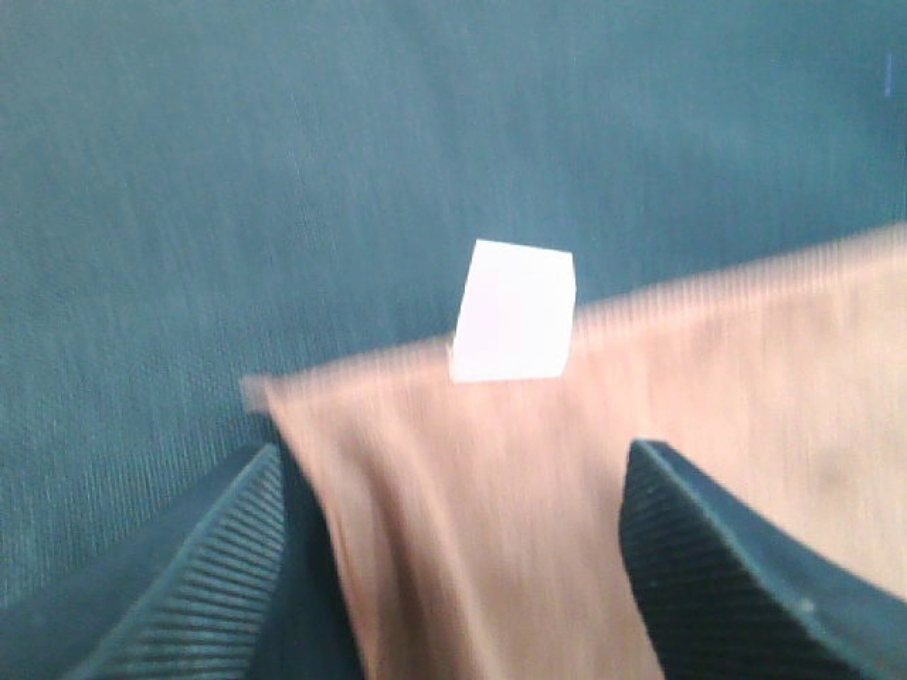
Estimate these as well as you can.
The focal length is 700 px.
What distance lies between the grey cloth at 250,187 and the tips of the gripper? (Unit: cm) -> About 13.7 cm.
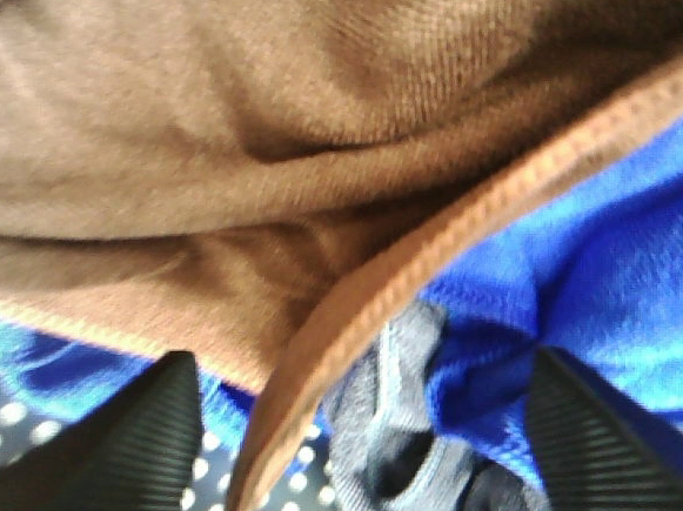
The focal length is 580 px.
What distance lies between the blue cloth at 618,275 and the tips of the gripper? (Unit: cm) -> About 6.4 cm.
